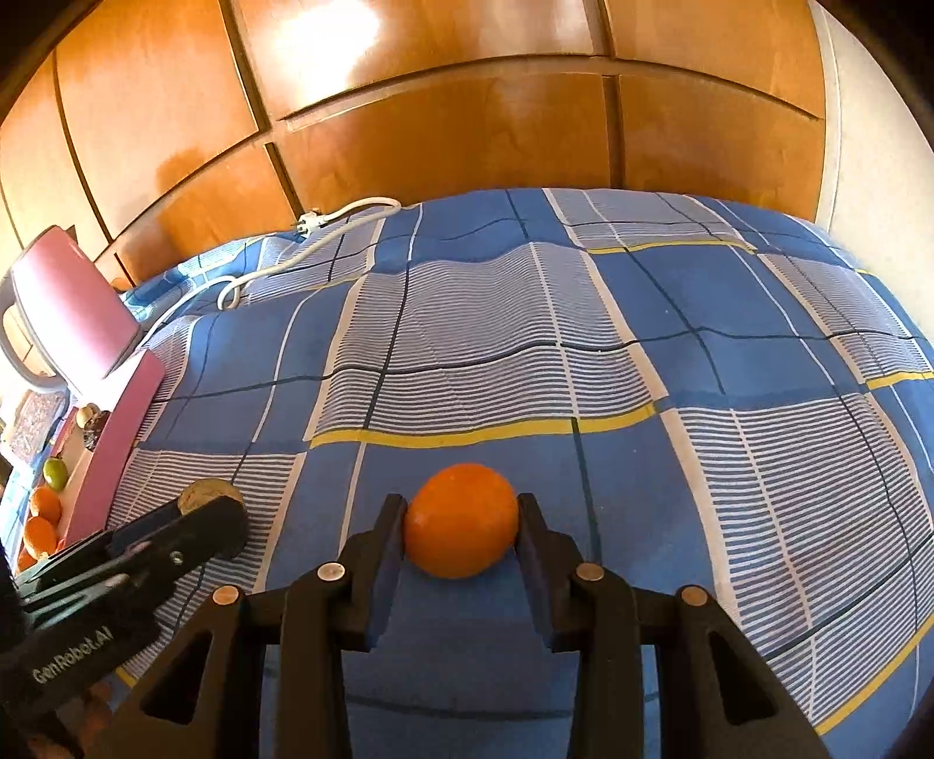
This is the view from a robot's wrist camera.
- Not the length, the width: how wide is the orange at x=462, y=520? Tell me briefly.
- Probably around 32 mm.
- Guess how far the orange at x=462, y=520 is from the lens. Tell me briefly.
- I'd estimate 100 mm.
